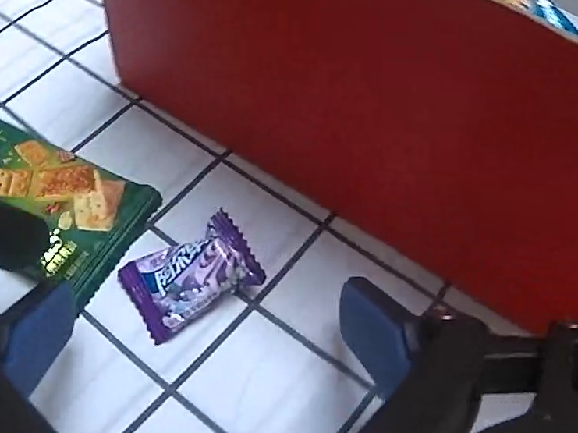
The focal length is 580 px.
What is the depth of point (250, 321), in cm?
17.5
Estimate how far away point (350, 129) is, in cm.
16.4
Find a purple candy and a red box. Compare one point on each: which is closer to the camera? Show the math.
Purple candy: pixel (175, 283), depth: about 17.7 cm
Red box: pixel (501, 150), depth: about 12.7 cm
Depths: 12.7 < 17.7
Closer to the camera: red box
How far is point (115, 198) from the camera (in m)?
0.198
